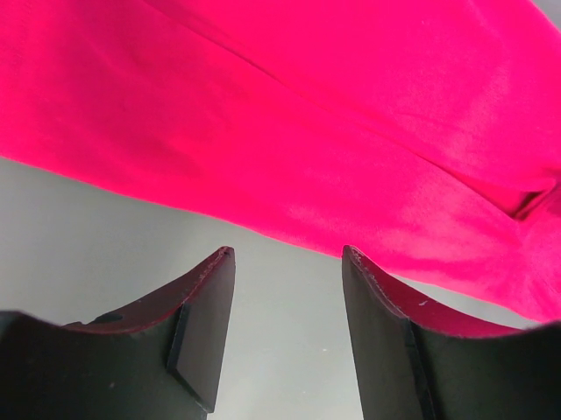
In the gripper's forward direction, the gap from the tips to the red cloth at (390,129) measures 11.3 centimetres.
Measured against the claw, the red cloth lies right.
